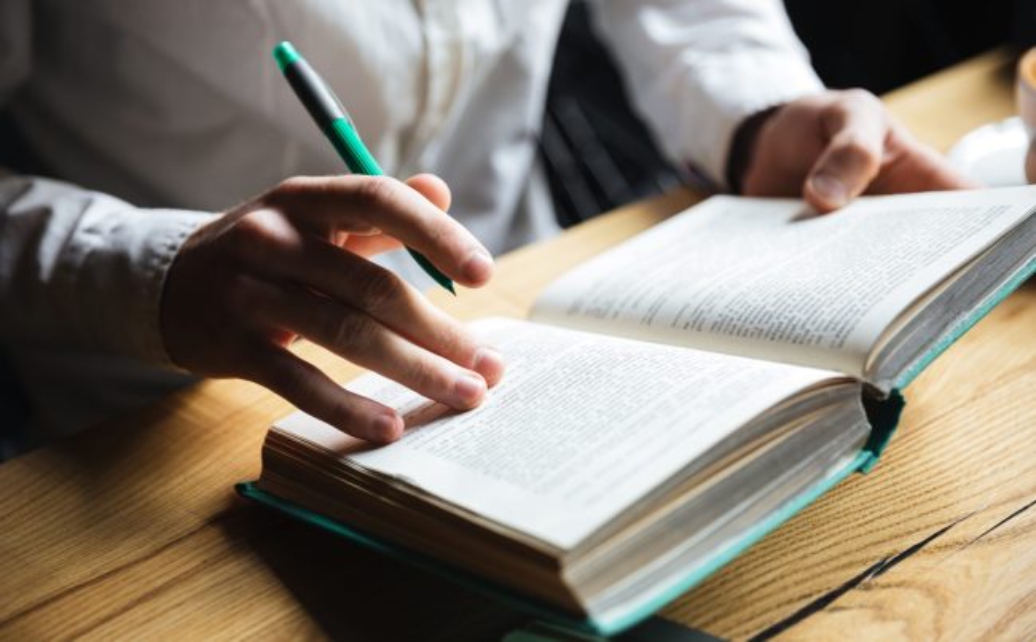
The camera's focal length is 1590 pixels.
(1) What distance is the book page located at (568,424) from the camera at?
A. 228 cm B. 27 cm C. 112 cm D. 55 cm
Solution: D.
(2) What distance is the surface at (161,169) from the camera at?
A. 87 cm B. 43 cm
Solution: A.
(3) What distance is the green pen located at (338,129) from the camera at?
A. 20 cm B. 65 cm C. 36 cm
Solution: B.
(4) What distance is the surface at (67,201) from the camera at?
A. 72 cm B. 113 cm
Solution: A.
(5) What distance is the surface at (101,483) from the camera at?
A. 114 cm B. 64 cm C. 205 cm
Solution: B.
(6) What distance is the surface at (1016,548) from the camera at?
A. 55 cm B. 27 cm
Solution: A.
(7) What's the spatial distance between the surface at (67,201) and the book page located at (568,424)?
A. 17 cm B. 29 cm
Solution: B.
